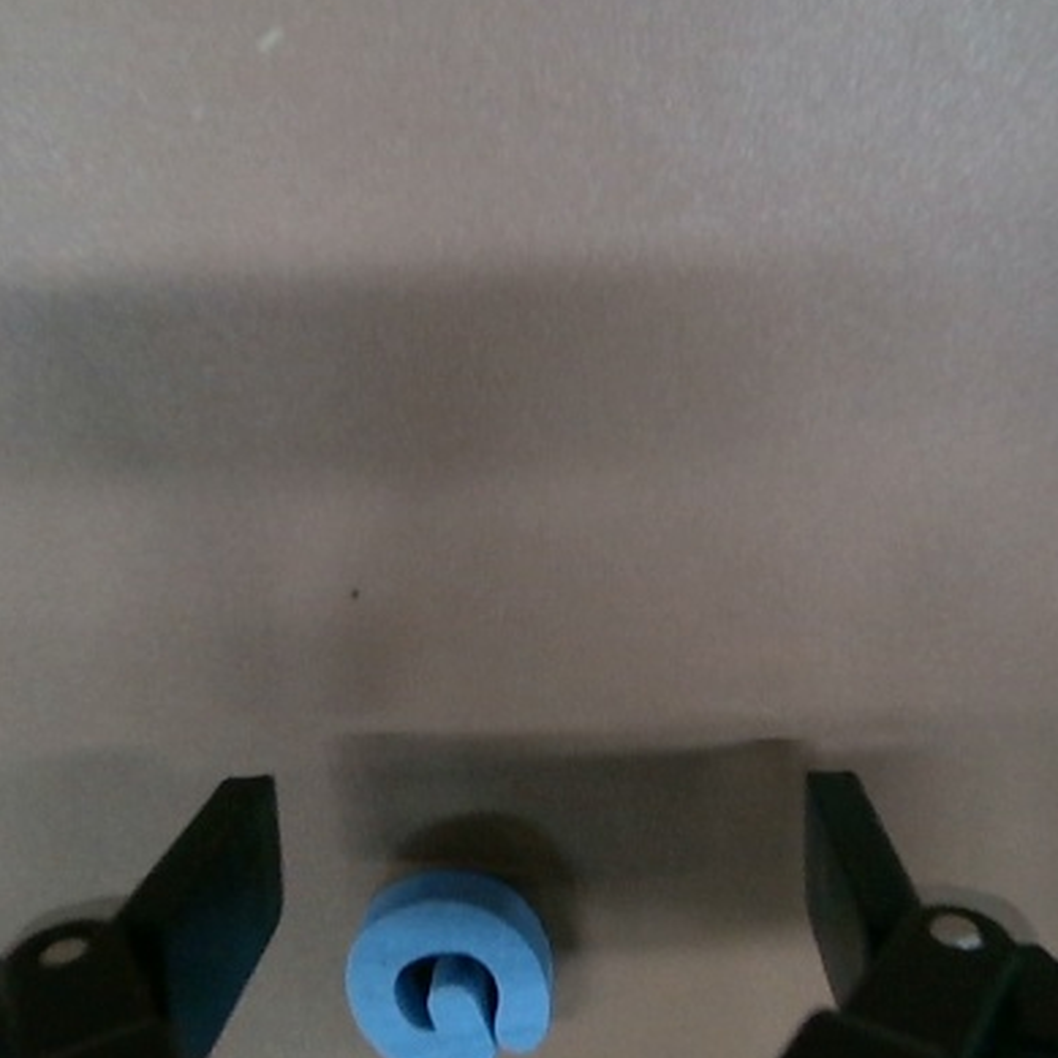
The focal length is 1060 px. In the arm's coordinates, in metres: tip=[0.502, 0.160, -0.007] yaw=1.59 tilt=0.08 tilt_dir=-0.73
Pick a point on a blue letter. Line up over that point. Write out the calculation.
Blue letter: pixel (444, 980)
Going straight down, the gripper lands at: (540, 806)
Error right in the image ≈ -0.014 m
Error up in the image ≈ -0.025 m
Image right, in the arm's axes = (cos(yaw), sin(yaw)) = (cos(1.59), sin(1.59)) = (-0.019, 1.000)
Image up, in the arm's axes = (-sin(yaw), cos(yaw)) = (-1.000, -0.019)
Move = error right × image right + error up × image up = -0.014 × (-0.019, 1.000) + (-0.025) × (-1.000, -0.019) = (0.025, -0.014) m
Target = tip + move = (0.502, 0.160) + (0.025, -0.014) = (0.527, 0.146) m
Distance to move = √(0.025² + (-0.014)²) = 0.029 m
Lined up already (within 0.02 m)? 0.029 ≥ 0.02, so no
